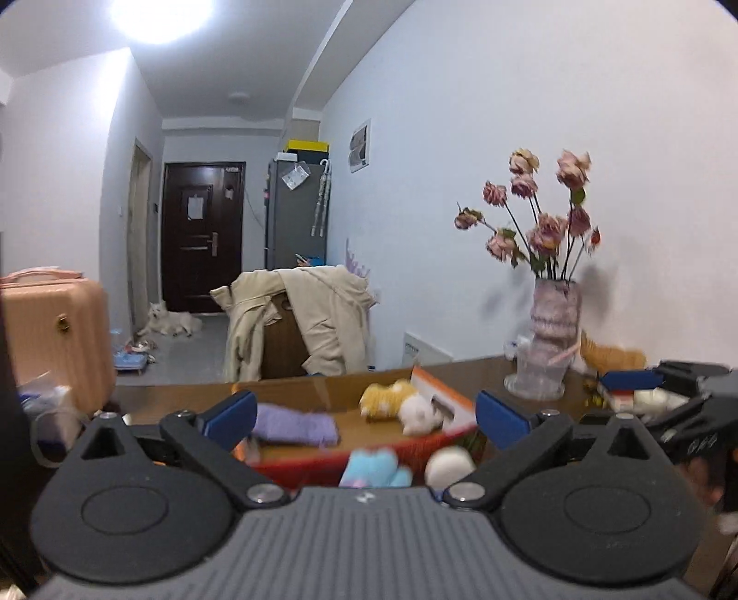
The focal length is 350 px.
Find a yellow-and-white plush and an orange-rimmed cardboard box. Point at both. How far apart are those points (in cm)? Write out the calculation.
Yellow-and-white plush: pixel (380, 400), depth ≈ 55.4 cm
Orange-rimmed cardboard box: pixel (295, 467), depth ≈ 33.2 cm
Gap across the image ≈ 9.9 cm
Depth gap = 55.4 − 33.2 = 22.2 cm
Straight-line distance = √(gap across the image² + depth gap²) = √(9.9² + 22.2²) = 24.3 cm
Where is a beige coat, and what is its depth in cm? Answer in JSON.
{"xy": [331, 301], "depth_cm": 125.9}
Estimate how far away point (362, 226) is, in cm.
233.1
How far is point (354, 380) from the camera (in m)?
0.596
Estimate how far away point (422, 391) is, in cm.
59.8
